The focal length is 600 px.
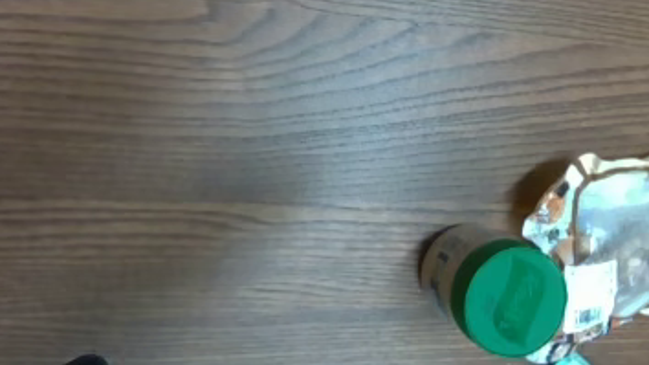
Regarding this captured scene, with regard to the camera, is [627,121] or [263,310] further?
[627,121]

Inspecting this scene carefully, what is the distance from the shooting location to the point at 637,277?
1.306 ft

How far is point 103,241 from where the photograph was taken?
0.376 meters

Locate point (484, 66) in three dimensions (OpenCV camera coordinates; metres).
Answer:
(0.111, -0.080, 0.399)

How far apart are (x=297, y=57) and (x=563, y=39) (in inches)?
7.46

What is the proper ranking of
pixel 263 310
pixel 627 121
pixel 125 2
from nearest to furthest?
pixel 125 2 < pixel 263 310 < pixel 627 121

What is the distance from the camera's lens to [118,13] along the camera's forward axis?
0.367m

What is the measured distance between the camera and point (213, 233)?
384mm

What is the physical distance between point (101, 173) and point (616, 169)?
338 millimetres

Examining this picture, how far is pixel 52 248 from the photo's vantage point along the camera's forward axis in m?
0.372

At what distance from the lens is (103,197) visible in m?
0.374

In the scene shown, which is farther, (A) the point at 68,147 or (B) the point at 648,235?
(B) the point at 648,235

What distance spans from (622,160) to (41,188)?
378 mm

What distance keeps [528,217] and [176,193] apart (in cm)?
22.6

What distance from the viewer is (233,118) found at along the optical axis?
0.380 metres

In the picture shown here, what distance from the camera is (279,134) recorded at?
38.4 centimetres

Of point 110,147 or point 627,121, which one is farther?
point 627,121

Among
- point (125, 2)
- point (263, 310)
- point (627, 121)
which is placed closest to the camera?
point (125, 2)

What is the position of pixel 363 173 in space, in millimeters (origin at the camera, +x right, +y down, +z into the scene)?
(27, -6, 393)

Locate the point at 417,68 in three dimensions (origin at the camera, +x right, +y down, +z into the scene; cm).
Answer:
(6.2, -7.6, 39.3)

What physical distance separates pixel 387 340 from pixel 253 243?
0.112 metres

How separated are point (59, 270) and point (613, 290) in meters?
0.355

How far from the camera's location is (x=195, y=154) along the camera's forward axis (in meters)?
0.379
